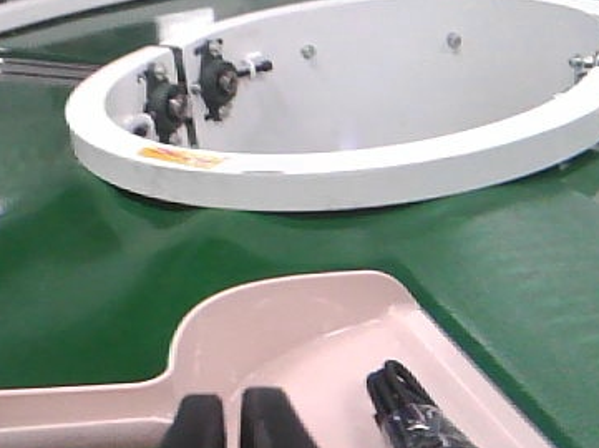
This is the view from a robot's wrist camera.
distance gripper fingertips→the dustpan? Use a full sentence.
From the fingertips, the distance to the dustpan comes to 349 mm.

